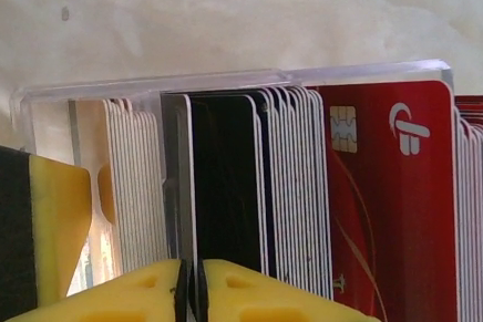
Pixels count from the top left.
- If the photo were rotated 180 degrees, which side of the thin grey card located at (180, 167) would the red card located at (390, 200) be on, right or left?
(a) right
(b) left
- b
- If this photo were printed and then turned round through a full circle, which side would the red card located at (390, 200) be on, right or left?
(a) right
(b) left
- a
